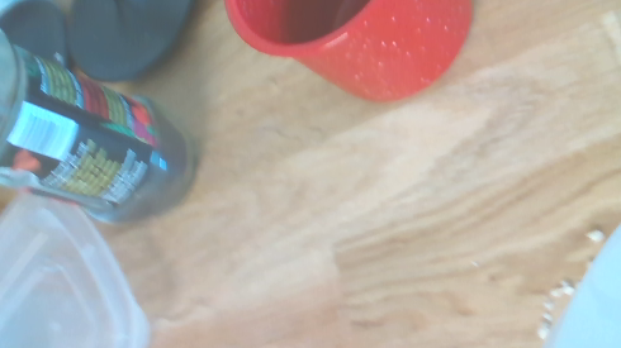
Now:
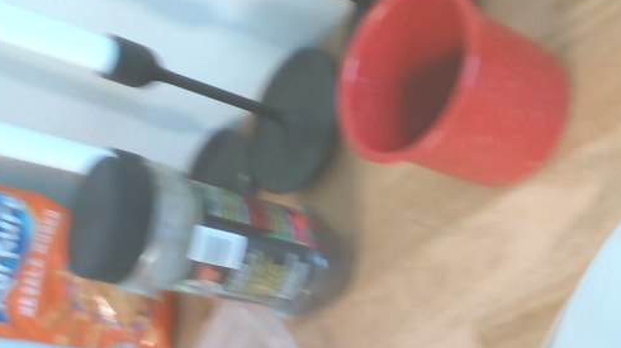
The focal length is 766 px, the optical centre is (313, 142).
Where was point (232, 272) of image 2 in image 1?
[55, 163]
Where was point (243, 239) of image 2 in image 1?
[74, 126]
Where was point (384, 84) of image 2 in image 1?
out of view
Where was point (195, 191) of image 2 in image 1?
[19, 59]
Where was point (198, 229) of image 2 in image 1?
[21, 106]
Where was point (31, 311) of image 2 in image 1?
out of view
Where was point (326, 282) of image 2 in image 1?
[162, 187]
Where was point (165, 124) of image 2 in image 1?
out of view
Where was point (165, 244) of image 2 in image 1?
out of view
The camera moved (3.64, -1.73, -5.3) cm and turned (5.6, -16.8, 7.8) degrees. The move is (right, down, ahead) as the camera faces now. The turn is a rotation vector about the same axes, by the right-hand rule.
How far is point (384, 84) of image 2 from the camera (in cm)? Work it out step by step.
In image 1: out of view, so can't triangulate
Depth by eye ≈ 37.9 cm
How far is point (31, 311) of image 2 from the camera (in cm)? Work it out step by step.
In image 1: out of view, so can't triangulate
Depth by eye ≈ 58.0 cm
